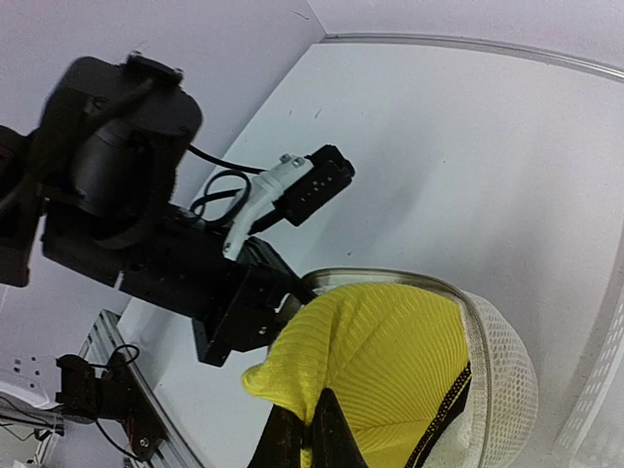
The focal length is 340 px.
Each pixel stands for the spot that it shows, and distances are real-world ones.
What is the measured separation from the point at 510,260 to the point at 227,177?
0.46 m

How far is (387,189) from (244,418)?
12.73 inches

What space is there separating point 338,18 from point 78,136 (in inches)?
25.98

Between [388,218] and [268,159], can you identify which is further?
[268,159]

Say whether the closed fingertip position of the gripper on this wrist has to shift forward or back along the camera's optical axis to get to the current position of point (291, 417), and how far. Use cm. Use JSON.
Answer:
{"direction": "back", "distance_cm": 1.8}

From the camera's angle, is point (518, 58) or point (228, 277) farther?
point (518, 58)

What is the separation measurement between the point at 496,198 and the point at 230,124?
1.586ft

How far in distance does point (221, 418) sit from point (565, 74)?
638 millimetres

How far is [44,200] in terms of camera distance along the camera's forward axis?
0.13 metres

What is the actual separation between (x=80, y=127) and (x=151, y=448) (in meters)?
0.45

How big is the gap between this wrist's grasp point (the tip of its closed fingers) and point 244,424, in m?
0.32

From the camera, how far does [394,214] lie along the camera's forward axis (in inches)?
14.68

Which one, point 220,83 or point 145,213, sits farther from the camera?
point 220,83

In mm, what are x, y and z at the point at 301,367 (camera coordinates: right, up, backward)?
(-1, -35, -84)

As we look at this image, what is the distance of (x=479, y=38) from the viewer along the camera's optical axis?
440mm

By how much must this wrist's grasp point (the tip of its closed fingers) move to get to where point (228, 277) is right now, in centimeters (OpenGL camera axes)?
(-4.4, 2.7, -9.2)

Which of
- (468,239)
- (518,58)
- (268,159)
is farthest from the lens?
(268,159)

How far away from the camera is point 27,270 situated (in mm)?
134

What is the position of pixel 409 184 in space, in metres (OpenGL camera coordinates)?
(0.123, 0.059, -0.378)

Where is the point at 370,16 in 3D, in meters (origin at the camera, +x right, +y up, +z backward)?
(0.125, 0.423, -0.546)

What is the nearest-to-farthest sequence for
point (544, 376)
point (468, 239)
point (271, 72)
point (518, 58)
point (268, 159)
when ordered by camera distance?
point (544, 376) < point (468, 239) < point (518, 58) < point (268, 159) < point (271, 72)

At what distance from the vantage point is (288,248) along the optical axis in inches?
16.96

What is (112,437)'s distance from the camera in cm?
43.3

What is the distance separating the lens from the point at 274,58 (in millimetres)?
608

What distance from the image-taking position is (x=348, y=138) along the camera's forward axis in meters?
0.46

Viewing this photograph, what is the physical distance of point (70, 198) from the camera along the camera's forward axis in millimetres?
126

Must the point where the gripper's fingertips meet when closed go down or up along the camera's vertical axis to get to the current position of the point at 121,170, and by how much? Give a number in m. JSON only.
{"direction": "up", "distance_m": 0.078}
